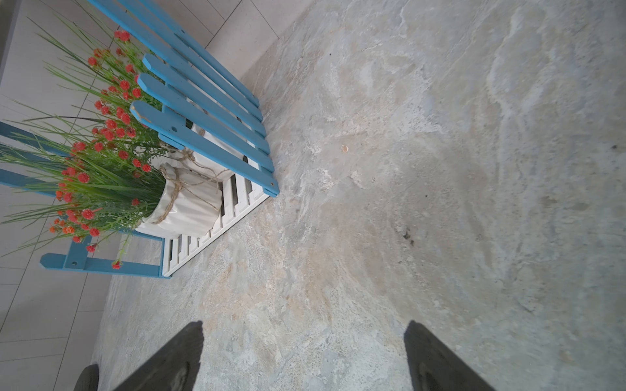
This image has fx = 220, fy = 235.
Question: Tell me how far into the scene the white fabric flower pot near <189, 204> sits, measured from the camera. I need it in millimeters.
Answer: Roughly 309 mm

